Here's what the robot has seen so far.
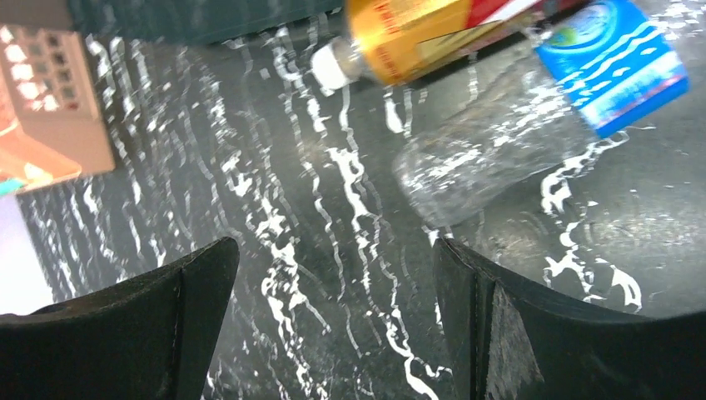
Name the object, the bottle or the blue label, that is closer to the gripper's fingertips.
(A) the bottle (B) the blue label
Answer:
A
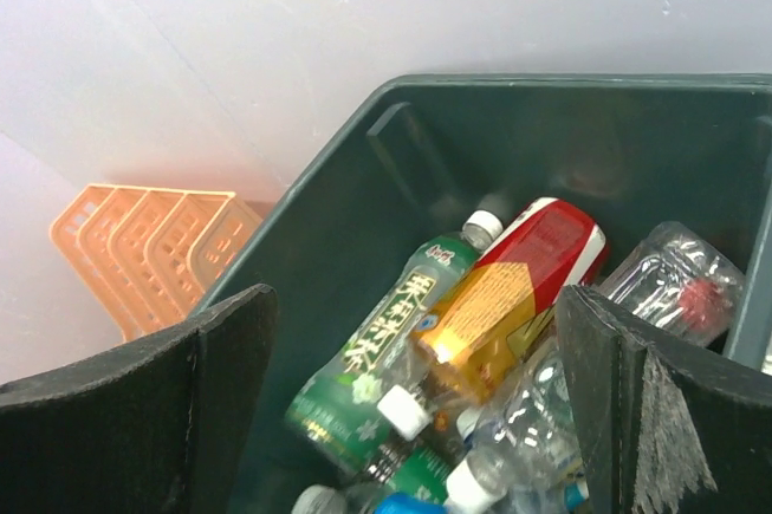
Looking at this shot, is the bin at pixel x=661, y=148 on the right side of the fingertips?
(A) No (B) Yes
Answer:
B
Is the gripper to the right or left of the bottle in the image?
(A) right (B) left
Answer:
A
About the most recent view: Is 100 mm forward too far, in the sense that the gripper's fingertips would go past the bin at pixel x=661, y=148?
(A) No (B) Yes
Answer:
A
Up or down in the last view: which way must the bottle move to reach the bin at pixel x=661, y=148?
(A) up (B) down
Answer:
A
